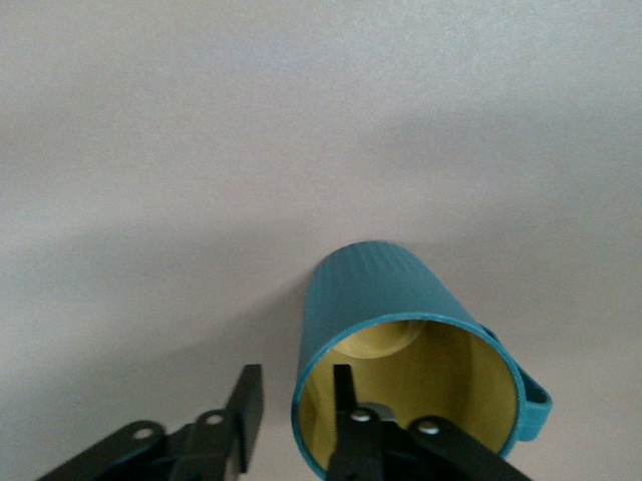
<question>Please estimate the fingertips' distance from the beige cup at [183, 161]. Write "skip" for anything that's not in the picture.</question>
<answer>skip</answer>
